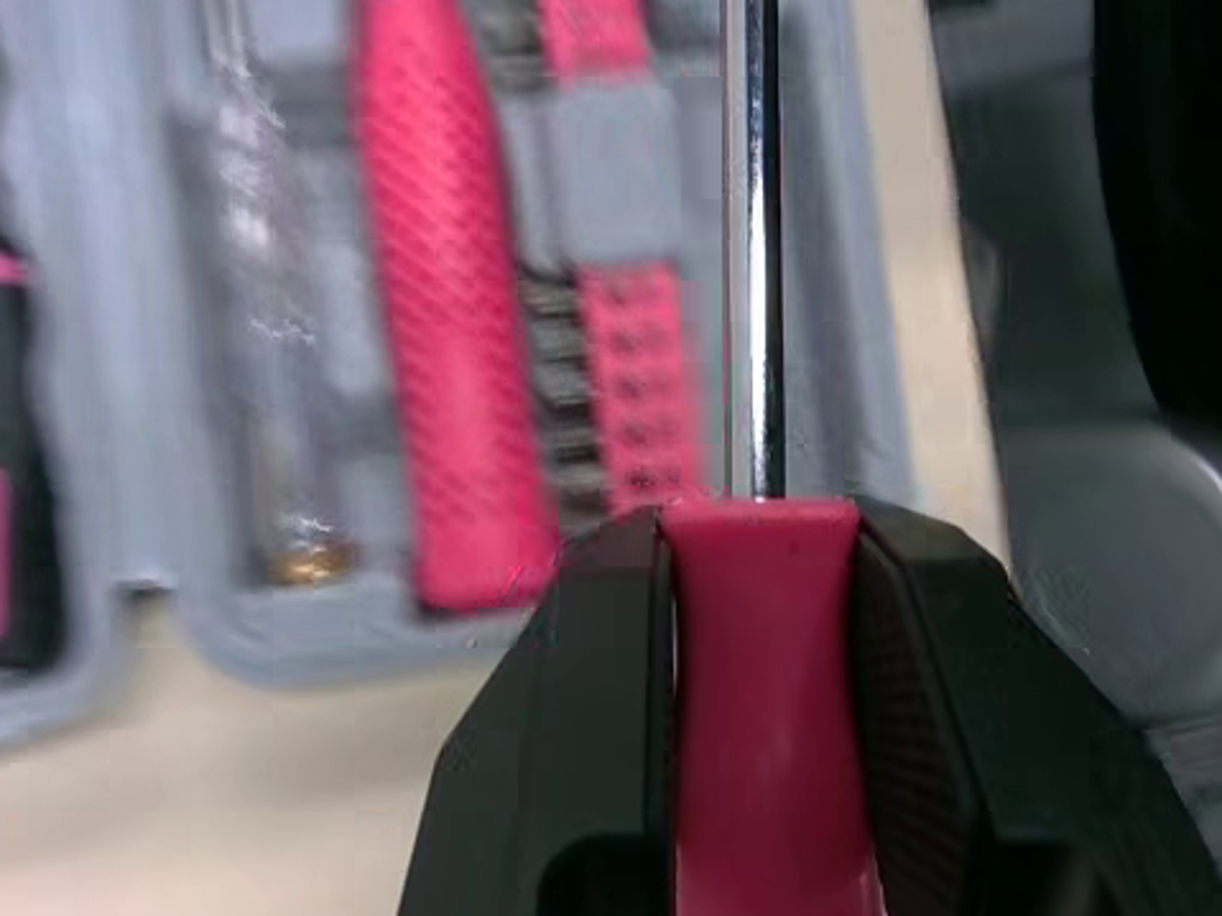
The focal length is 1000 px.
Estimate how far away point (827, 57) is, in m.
0.174
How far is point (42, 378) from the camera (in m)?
0.155
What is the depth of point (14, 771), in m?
0.168
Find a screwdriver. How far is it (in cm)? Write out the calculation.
Pixel: (304, 547)
Opposite edges: (218, 212), (302, 200)
Size in pixels = √((302 - 218)² + (212 - 200)²) = 85 px
Physical size ≈ 1.3 cm
Distance = focal length · physical size / size in pixels = 1000 · 1.3 / 85 = 15.3 cm
